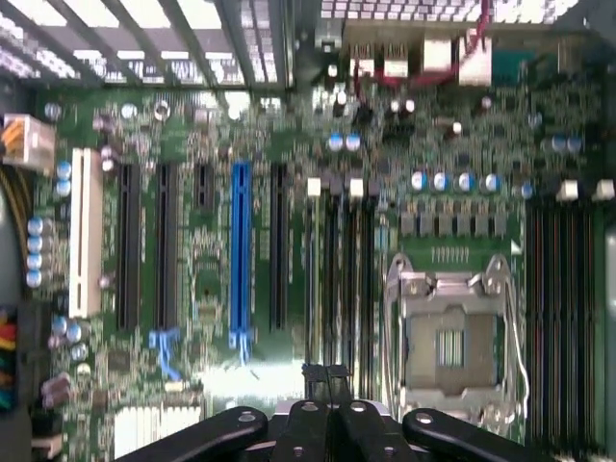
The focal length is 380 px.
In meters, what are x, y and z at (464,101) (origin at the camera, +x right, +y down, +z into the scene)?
(0.088, -0.075, 0.210)

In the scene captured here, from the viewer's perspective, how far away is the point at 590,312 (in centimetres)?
21.3

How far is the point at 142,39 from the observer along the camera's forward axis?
0.528ft

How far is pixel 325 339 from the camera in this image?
0.684 ft

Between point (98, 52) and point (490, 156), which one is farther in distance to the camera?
point (490, 156)

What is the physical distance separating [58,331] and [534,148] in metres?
0.281

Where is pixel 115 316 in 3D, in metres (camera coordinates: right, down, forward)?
(-0.103, 0.044, 0.203)

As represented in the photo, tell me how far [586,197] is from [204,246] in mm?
208

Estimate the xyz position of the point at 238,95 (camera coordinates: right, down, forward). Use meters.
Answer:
(-0.039, -0.078, 0.211)

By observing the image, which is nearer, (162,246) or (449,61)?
(449,61)

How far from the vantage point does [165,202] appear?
0.675 feet

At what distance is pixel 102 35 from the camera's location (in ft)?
0.518

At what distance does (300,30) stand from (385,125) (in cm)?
6.7

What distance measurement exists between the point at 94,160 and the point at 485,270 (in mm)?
221

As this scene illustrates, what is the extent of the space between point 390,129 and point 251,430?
17.0 cm

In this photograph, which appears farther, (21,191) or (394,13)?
(21,191)

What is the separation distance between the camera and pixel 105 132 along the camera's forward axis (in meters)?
0.202

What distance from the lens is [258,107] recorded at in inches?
8.33

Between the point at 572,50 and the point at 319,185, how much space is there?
0.147 meters

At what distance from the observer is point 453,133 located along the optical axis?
8.01 inches

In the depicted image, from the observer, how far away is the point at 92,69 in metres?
0.189
